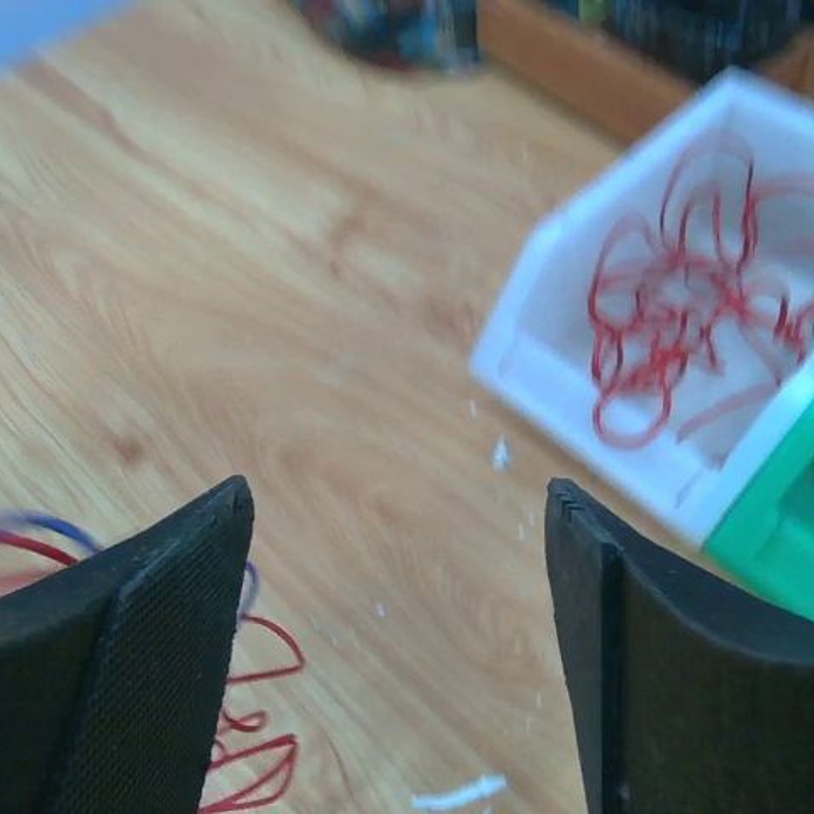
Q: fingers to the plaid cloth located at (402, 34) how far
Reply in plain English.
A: The gap from the gripper tips to the plaid cloth located at (402, 34) is around 42 centimetres.
